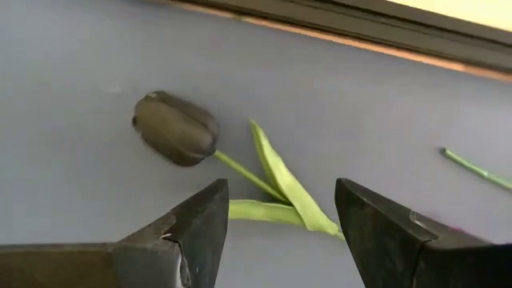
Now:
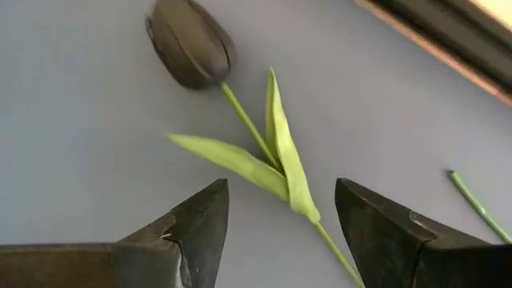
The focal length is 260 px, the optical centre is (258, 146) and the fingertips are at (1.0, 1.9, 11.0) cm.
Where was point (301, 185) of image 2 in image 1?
[311, 208]
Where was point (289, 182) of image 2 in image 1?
[298, 210]
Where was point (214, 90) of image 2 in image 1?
[209, 159]
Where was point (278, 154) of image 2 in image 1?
[281, 189]
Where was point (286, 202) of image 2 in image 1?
[301, 225]
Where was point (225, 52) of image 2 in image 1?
[207, 129]
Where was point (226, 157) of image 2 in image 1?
[237, 210]
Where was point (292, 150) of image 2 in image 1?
[295, 184]
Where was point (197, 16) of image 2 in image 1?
[174, 110]
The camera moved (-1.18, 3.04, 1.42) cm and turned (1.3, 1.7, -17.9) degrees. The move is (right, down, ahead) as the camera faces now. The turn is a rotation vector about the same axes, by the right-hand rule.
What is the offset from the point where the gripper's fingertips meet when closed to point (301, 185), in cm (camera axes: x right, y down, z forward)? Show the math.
Match in image 1: (311, 208)
Lens distortion: small
Corrected for the turn = (311, 208) rotated by (-1.3, -1.7, 17.9) degrees = (281, 226)
Disparity in y = 226 - 185 = 41 px
Pixels from centre = 226 - 146 = 80 px
Depth = (focal length × move down - pixels from centre × move ahead) / disparity = (260 × 3.04 - 80 × 1.42) / 41 = (790.4 - 113.6) / 41 = 676.8 / 41 = 16.5 cm
Right of the camera = (x - centre x) × depth / focal length = (301 - 258) × 16.5 / 260 = 2.7 cm
Down from the camera = (y - centre y) × depth / focal length = (185 - 146) × 16.5 / 260 = 2.5 cm
Offset = (right, down, depth) - fingertips = (2.7, 2.5, 16.5) - (1.0, 1.9, 11.0) = (1.7, 0.6, 5.5) cm
Between the fingers? no
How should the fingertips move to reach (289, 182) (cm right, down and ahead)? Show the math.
Match in image 1: (298, 210)
Lens distortion: small
Corrected for the turn = (298, 210) rotated by (-1.3, -1.7, 17.9) degrees = (268, 224)
Disparity in y = 224 - 182 = 42 px
Pixels from centre = 224 - 146 = 78 px
Depth = (focal length × move down - pixels from centre × move ahead) / disparity = (260 × 3.04 - 78 × 1.42) / 42 = (790.4 - 110.76) / 42 = 679.64 / 42 = 16.2 cm
Right of the camera = (x - centre x) × depth / focal length = (289 - 258) × 16.2 / 260 = 1.9 cm
Down from the camera = (y - centre y) × depth / focal length = (182 - 146) × 16.2 / 260 = 2.2 cm
Offset = (right, down, depth) - fingertips = (1.9, 2.2, 16.2) - (1.0, 1.9, 11.0) = (0.9, 0.3, 5.2) cm
Between the fingers? no
